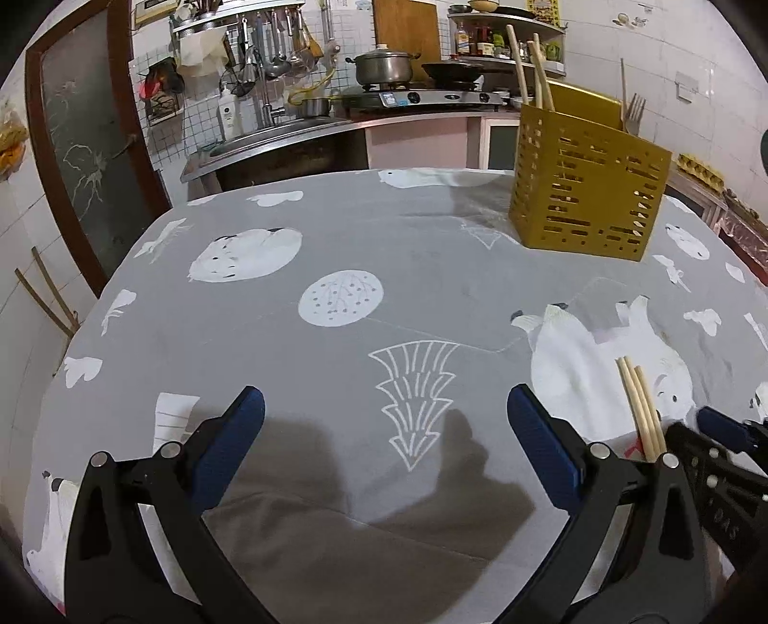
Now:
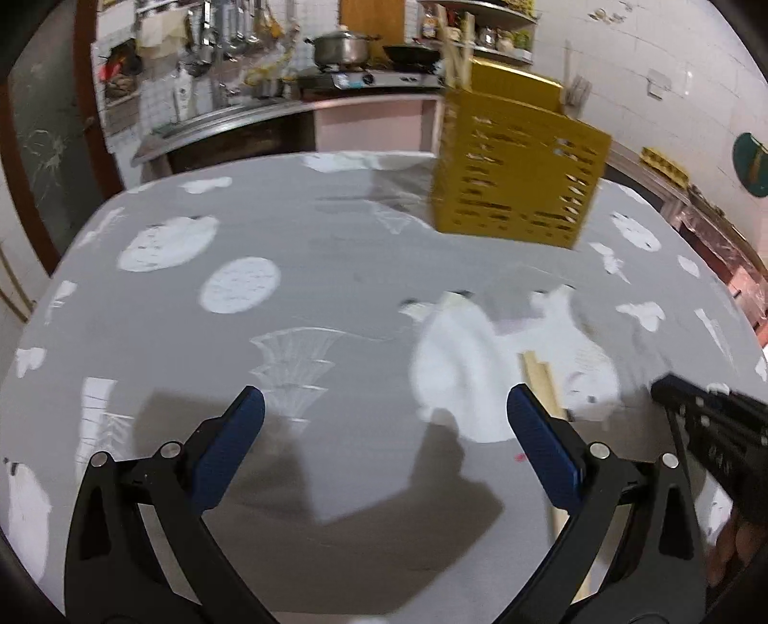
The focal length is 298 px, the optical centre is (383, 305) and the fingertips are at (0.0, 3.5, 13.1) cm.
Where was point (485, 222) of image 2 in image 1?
[566, 237]
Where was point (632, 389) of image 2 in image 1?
[702, 389]
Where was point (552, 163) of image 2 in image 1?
[623, 180]
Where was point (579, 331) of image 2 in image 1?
[658, 337]
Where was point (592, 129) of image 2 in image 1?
[654, 146]
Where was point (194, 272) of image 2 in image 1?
[284, 284]
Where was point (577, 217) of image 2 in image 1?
[643, 230]
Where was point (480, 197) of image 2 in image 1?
[564, 213]
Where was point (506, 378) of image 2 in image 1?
[610, 382]
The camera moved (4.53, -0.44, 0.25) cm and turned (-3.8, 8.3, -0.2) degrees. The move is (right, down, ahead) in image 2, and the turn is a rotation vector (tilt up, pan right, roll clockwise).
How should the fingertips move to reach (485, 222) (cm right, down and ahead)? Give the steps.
In image 1: (566, 237)
Lens distortion: too large to triangulate
Depth ≈ 24.8 cm
Right of the camera ≈ 9.0 cm
Down from the camera ≈ -7.5 cm
Offset = (right, down, depth) - fingertips = (9.0, -7.5, 24.8) - (0.0, 3.5, 13.1) = (9.0, -11.0, 11.7) cm
Would closing now pinch that exact spot? no
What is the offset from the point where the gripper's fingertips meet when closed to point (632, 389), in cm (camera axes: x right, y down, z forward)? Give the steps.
In image 1: (702, 389)
Lens distortion: too large to triangulate
Depth ≈ 14.9 cm
Right of the camera ≈ 17.6 cm
Down from the camera ≈ 5.9 cm
Offset = (right, down, depth) - fingertips = (17.6, 5.9, 14.9) - (0.0, 3.5, 13.1) = (17.6, 2.4, 1.8) cm
Would closing now pinch that exact spot? no
